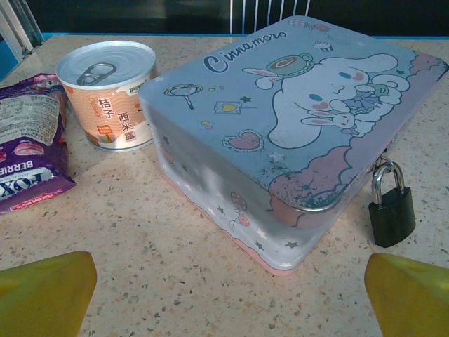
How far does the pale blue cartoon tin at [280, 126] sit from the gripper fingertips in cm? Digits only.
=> 7.7
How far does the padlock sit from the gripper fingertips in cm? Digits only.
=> 12.3
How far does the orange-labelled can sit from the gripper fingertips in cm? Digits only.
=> 15.7
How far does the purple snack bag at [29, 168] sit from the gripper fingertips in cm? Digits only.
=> 16.3
